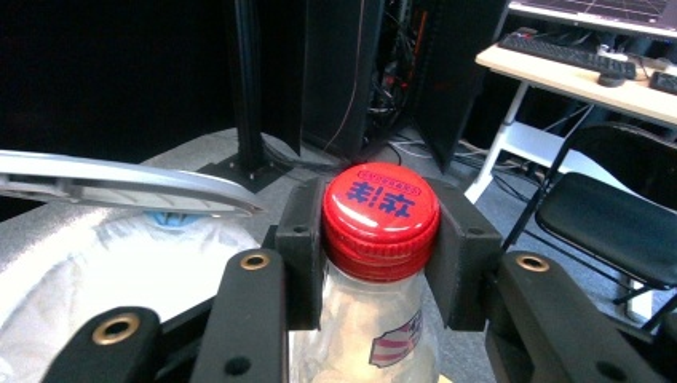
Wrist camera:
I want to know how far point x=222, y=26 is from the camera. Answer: 4.6 feet
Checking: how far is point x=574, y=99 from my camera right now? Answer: 5.1 feet
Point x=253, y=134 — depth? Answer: 5.4 feet
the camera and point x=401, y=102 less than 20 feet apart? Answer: yes
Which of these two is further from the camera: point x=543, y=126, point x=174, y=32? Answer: point x=543, y=126
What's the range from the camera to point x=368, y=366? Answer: 0.3 feet
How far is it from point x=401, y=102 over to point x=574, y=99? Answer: 2.7 feet
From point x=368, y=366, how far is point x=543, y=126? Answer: 6.2 feet
